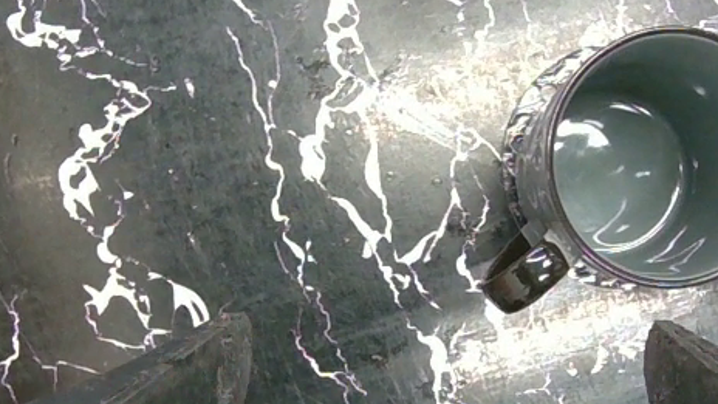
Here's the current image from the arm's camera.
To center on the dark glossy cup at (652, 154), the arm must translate right.
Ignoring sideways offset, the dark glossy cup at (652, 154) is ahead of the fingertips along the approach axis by 156 millimeters.
